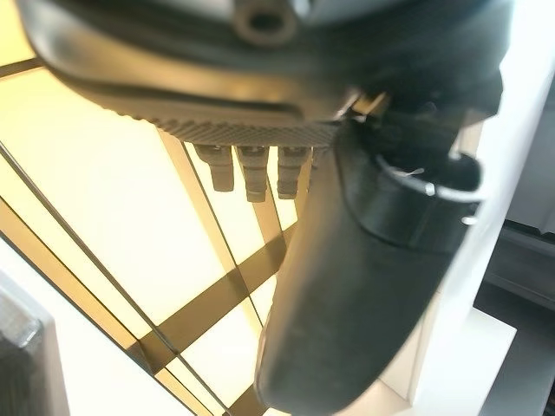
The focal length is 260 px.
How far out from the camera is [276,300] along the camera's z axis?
0.259 ft

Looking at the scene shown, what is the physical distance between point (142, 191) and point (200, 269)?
268 mm

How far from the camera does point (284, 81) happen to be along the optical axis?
0.179 ft

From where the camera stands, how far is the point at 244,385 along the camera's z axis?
967mm

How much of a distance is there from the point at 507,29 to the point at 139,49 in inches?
2.69

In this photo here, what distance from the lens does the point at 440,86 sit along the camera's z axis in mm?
53

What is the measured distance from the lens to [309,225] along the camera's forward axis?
0.063 meters

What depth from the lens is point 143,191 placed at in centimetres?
55.4

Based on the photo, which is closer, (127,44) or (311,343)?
(127,44)

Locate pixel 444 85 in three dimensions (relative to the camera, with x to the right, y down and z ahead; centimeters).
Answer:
(3.1, -2.7, 5.3)

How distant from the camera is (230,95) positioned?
58 mm

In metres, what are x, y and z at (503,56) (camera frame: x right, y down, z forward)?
(0.042, -0.032, 0.052)

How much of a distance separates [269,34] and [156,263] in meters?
0.674

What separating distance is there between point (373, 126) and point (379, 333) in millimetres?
50

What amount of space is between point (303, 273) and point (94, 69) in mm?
62

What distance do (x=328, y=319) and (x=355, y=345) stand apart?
1.1cm

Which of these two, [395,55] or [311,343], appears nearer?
[395,55]

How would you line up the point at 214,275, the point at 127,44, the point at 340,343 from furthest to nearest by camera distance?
1. the point at 214,275
2. the point at 340,343
3. the point at 127,44

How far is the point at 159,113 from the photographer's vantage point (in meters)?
0.066

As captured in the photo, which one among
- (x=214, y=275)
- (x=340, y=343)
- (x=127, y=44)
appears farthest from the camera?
(x=214, y=275)

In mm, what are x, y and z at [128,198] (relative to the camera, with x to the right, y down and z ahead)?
(-323, -43, 539)

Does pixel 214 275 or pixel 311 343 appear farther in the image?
pixel 214 275

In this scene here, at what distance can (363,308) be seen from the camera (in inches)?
2.52
